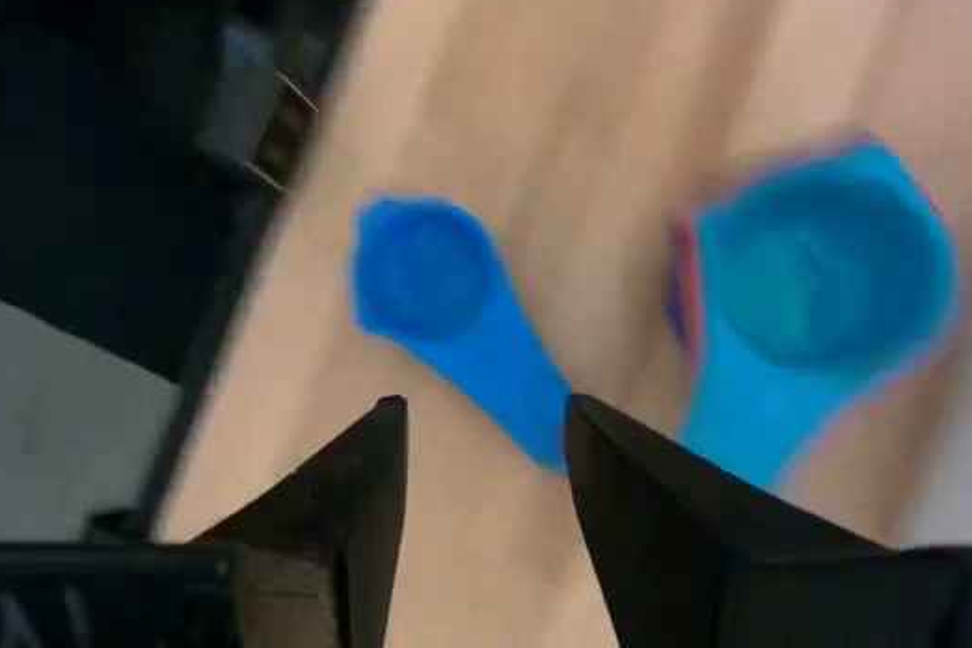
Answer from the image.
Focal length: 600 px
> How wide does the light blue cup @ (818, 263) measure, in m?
0.091m
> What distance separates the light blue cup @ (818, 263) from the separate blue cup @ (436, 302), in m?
0.151m
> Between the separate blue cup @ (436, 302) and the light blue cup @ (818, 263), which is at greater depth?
the separate blue cup
